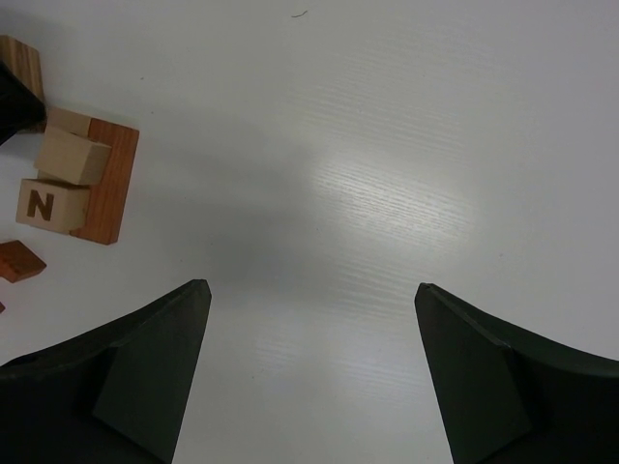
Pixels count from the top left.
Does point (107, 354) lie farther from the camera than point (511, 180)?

no

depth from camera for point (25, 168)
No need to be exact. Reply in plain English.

0.29 m, roughly.

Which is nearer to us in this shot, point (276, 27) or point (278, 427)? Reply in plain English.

Point (276, 27), by the look of it.

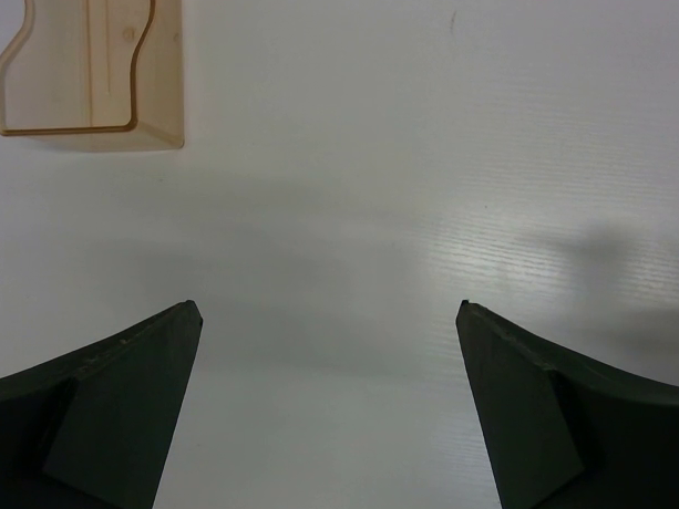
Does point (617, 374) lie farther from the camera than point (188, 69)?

no

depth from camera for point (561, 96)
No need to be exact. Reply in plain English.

0.26 m, roughly.

